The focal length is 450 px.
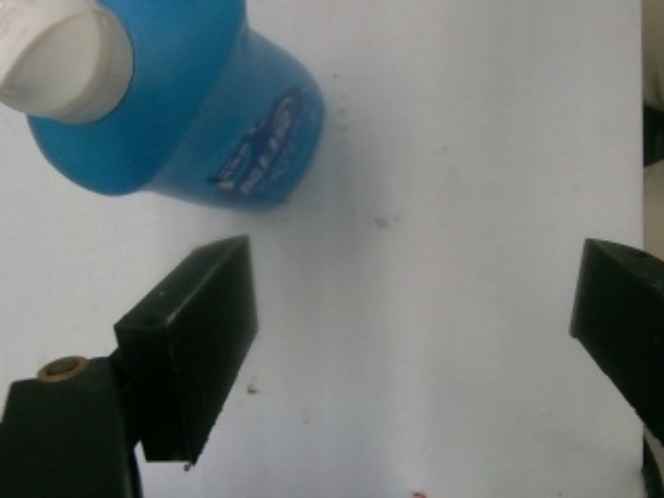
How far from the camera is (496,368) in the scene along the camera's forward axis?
0.943 ft

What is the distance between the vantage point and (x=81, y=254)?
0.325m

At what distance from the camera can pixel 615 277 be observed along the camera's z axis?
0.272ft

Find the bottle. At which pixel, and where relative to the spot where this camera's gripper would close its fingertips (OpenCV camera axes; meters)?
(179, 115), offset (-0.064, -0.047, 0.024)

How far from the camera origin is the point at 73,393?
0.064 metres

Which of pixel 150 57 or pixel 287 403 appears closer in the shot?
pixel 150 57

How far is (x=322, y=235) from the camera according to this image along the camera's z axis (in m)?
0.297

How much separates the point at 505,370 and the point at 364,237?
0.417ft

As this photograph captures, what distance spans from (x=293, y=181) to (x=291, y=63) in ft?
0.240

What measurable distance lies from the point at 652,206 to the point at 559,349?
216mm

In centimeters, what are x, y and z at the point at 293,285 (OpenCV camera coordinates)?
(-2.5, 2.4, 30.3)

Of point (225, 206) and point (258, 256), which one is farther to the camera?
point (258, 256)

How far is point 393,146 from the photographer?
28.5 centimetres

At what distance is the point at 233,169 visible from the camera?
0.194 m

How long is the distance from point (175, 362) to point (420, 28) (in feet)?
0.878

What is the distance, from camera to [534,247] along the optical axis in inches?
10.89

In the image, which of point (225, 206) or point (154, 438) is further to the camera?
point (225, 206)

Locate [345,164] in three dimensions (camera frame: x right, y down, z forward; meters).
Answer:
(0.009, -0.054, 0.291)
